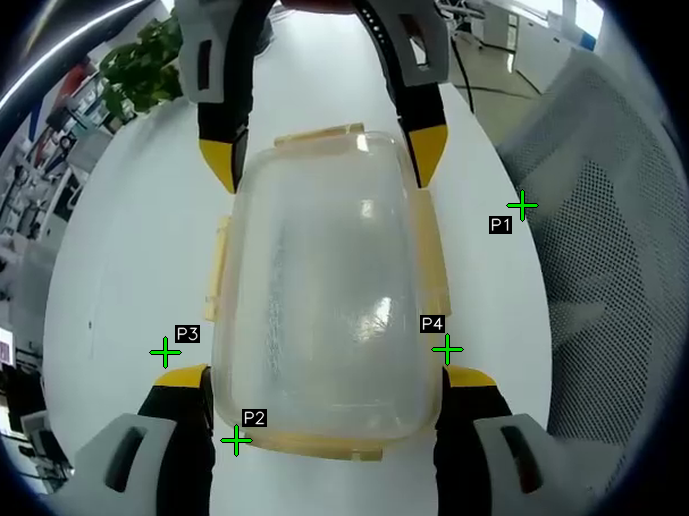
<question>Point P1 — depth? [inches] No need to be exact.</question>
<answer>8 inches.</answer>
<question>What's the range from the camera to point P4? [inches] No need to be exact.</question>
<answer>6 inches.</answer>
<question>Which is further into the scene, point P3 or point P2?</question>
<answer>Point P3.</answer>
